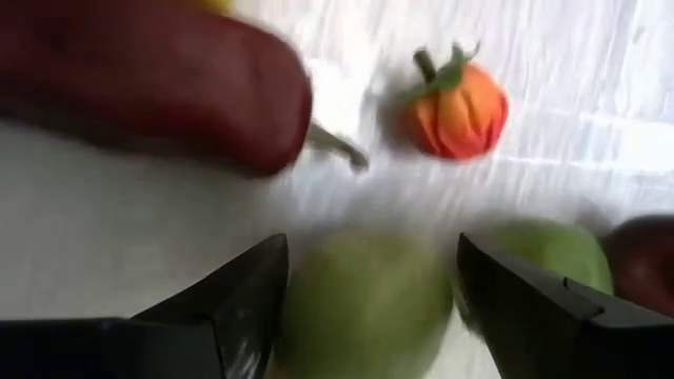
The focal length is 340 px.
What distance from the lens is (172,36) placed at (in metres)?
0.076

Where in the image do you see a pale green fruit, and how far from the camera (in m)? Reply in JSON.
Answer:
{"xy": [363, 300], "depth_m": 0.088}

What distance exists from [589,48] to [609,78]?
0.056ft

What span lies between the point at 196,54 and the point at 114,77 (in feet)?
0.059

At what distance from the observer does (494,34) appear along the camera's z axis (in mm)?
128

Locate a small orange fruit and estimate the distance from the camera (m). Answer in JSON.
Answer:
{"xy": [460, 108], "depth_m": 0.100}

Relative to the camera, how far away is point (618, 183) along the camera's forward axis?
156 mm

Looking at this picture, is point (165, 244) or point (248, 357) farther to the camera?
point (165, 244)

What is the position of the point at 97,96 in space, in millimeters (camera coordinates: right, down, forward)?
(-52, -21, 73)

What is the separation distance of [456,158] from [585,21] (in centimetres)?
9.0

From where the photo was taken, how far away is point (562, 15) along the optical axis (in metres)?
0.134

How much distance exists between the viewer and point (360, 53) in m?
0.117

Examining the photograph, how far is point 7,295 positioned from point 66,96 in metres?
0.073

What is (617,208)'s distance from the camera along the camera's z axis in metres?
0.159

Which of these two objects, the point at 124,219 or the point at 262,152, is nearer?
the point at 262,152

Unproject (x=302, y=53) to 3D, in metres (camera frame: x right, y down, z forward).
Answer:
(-0.012, -0.045, 0.112)

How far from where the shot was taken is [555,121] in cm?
14.2

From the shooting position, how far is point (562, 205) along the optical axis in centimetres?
15.0

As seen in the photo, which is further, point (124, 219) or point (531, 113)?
point (531, 113)
